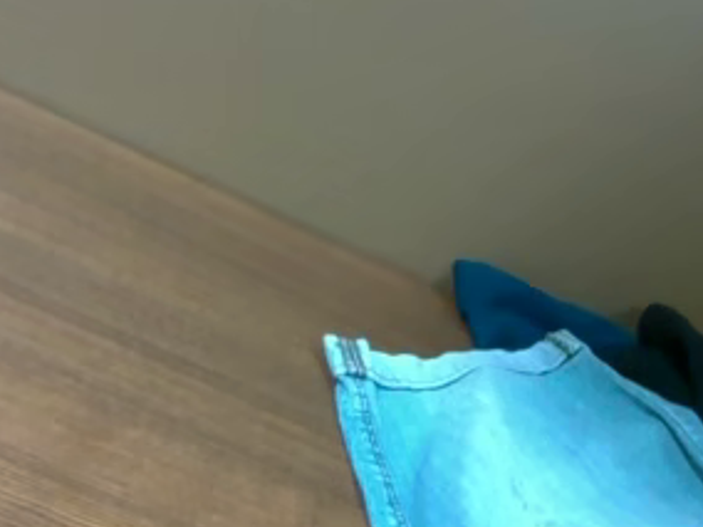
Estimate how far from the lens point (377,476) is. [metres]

0.413 m

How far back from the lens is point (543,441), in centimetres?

46.1 cm

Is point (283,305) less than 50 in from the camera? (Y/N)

Y

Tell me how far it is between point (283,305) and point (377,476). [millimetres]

146 mm

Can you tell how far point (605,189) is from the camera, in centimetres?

59.8 cm

